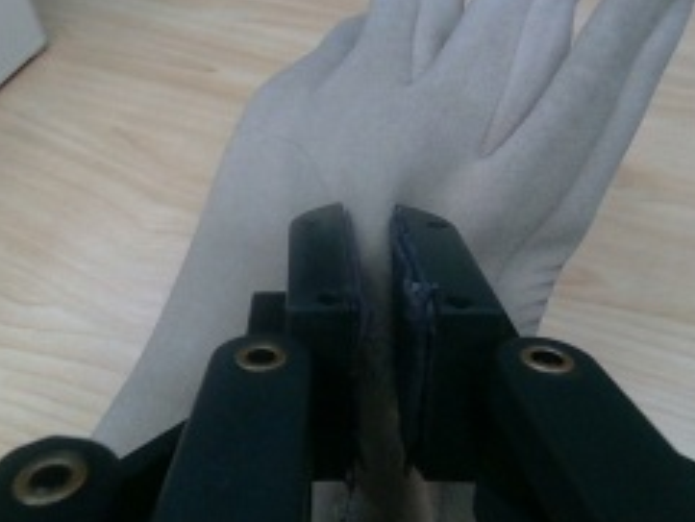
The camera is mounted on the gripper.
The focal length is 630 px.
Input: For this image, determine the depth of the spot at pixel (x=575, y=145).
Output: 11.1 centimeters
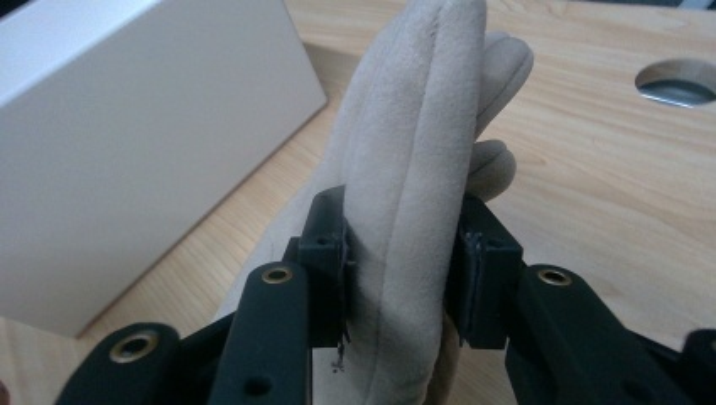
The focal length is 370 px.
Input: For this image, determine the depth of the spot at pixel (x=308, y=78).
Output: 31.8 centimeters
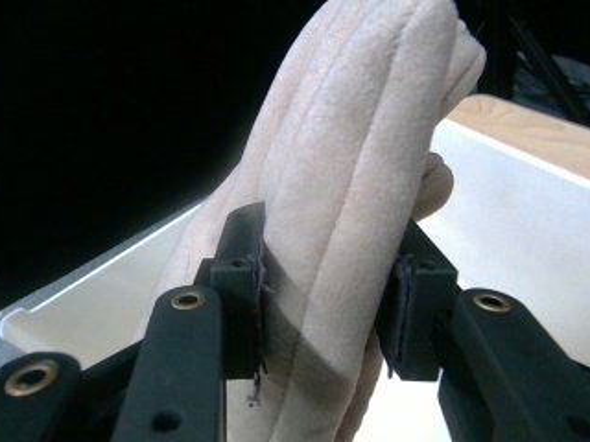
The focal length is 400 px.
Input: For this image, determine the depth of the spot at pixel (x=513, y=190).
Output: 21.0 centimeters
